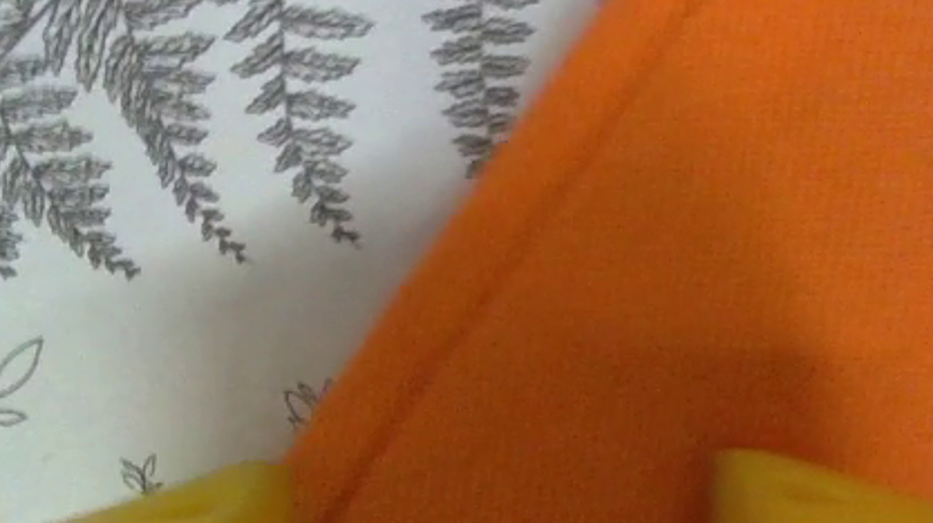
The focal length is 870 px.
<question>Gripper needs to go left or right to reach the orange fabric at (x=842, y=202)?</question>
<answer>right</answer>
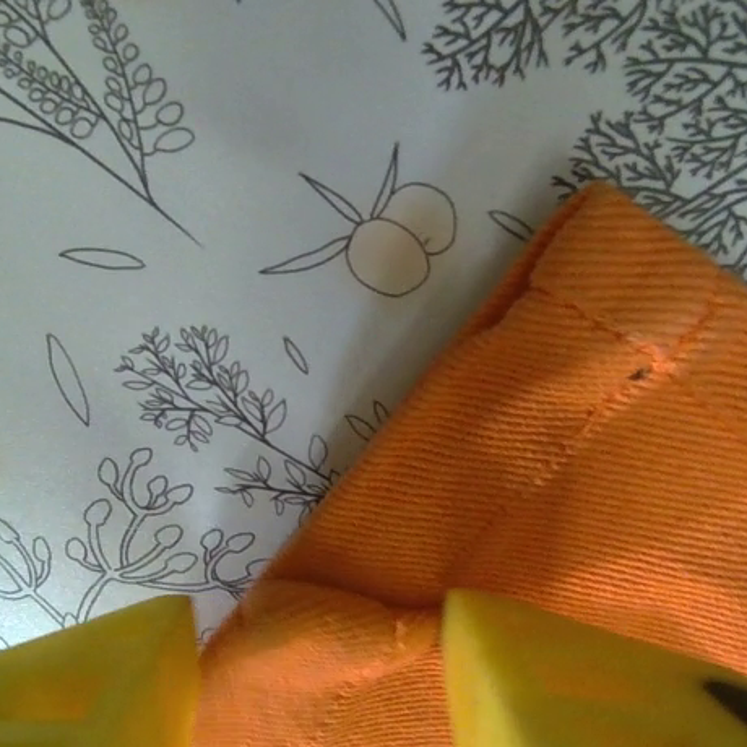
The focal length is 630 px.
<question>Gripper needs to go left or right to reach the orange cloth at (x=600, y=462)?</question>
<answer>right</answer>
